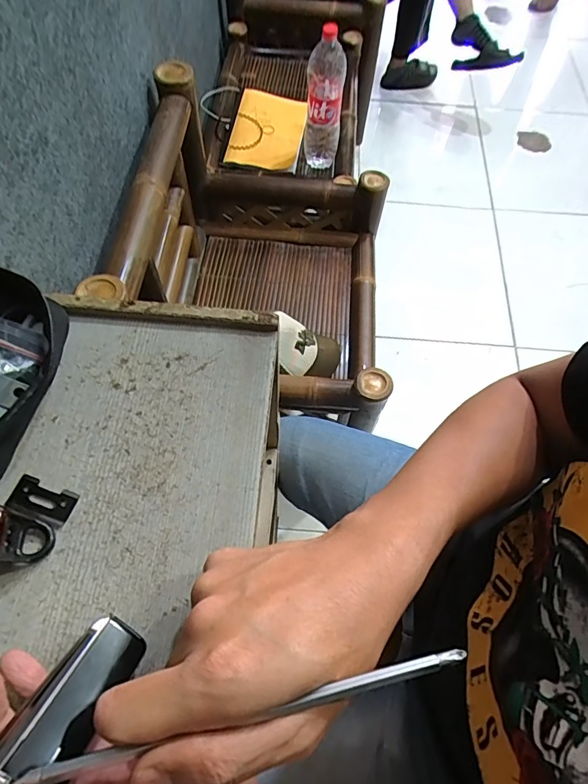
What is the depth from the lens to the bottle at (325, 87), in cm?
112.8
